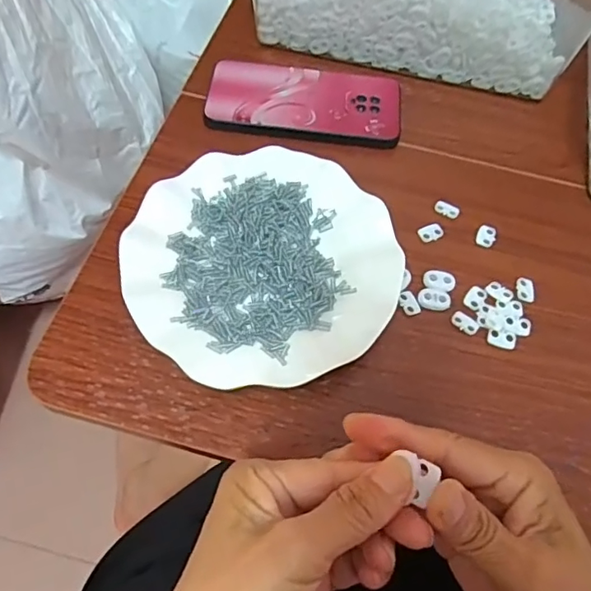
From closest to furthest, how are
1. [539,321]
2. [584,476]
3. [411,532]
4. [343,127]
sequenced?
1. [411,532]
2. [584,476]
3. [539,321]
4. [343,127]

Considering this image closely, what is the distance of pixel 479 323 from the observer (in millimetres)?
371

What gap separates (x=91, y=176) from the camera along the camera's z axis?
715mm

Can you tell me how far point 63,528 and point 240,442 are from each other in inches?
23.76

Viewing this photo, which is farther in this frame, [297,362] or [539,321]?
[539,321]

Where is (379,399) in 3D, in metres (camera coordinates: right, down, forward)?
(0.055, 0.067, 0.347)

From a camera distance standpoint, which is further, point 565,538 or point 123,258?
point 123,258

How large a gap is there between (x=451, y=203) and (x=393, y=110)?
10.2 centimetres

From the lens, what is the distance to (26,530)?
2.525 feet

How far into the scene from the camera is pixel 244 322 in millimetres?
353

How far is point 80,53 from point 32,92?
0.298 ft

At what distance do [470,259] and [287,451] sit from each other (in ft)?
0.643

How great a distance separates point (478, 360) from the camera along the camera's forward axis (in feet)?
1.182

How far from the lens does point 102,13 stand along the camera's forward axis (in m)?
0.695

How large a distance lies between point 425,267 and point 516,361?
0.297ft

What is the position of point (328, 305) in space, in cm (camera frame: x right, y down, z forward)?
(2.3, 0.7, 36.5)

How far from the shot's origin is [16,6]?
569 mm

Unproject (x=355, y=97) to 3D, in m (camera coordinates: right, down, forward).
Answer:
(0.051, -0.170, 0.461)

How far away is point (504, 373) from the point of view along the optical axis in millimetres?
356

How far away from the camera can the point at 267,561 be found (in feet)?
0.619

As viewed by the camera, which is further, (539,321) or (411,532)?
(539,321)

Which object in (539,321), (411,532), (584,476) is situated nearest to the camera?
(411,532)

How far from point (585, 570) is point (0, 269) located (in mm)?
747
